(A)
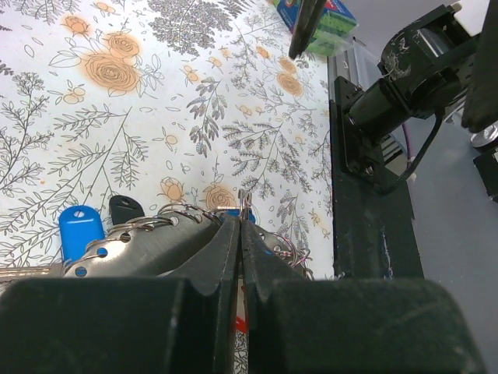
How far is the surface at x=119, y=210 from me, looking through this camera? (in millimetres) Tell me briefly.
Close to 184 mm.
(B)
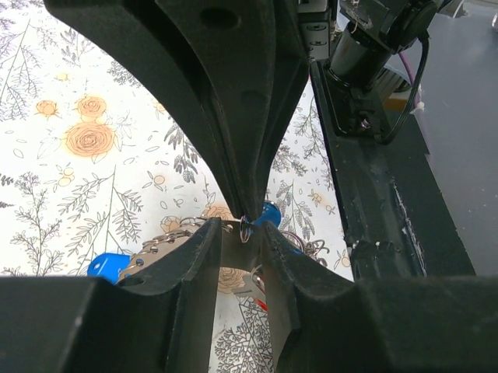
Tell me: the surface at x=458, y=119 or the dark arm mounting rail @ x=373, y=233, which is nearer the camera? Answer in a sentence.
It's the dark arm mounting rail @ x=373, y=233.
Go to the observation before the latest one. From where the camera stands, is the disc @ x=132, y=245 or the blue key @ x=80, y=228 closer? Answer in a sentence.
The disc is nearer the lens.
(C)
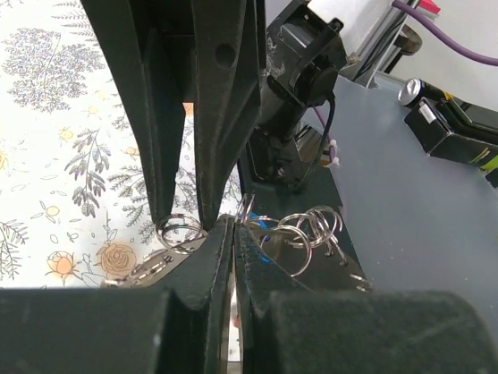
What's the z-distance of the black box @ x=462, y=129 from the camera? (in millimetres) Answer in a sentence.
It's about 589 mm away.
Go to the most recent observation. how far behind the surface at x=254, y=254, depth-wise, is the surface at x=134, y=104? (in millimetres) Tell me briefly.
45 mm more distance.
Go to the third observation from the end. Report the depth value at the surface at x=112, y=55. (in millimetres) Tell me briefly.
Around 263 mm.
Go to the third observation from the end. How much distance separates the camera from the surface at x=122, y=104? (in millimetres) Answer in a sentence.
It's 241 mm away.
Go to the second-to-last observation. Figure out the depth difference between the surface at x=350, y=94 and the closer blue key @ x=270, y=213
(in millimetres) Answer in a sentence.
The surface at x=350, y=94 is farther by 198 mm.
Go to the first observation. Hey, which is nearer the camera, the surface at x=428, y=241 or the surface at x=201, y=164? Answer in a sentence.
The surface at x=201, y=164 is closest.
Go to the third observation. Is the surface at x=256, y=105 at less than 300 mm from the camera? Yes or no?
yes
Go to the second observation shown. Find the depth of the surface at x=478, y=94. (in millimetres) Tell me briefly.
Somewhere near 440 mm.
